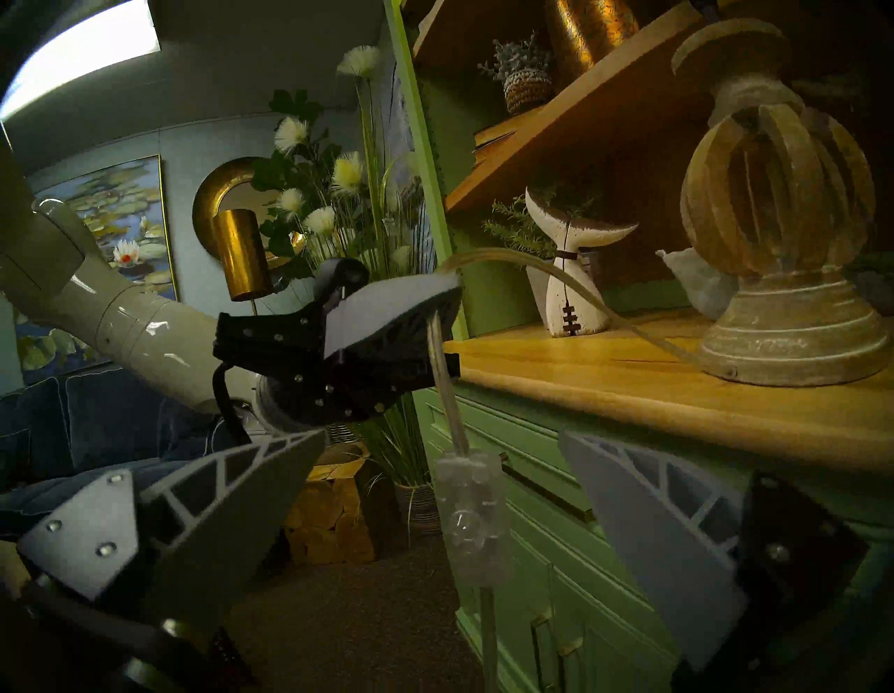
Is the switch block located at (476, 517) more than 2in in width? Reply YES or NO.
NO
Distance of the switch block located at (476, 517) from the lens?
Its depth is about 12.4cm.
